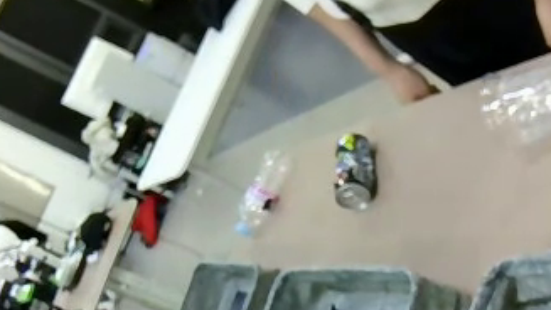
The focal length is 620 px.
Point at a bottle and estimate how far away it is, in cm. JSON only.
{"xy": [265, 191], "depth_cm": 115.6}
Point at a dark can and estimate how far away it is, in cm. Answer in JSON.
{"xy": [354, 177], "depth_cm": 85.6}
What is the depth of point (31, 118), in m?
6.010
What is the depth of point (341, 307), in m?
0.799
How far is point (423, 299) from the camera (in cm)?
57.5
